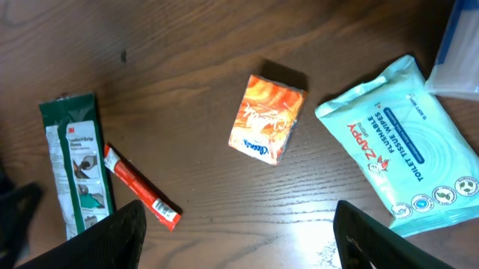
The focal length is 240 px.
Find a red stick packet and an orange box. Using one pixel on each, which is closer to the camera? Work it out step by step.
Red stick packet: at (168, 217), depth ≈ 32.0 cm
Orange box: at (272, 103), depth ≈ 21.6 cm
Depths: 21.6 < 32.0
Closer to the camera: orange box
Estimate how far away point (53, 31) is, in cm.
37.6
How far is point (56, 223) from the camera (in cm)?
45.7
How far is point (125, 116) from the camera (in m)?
0.34
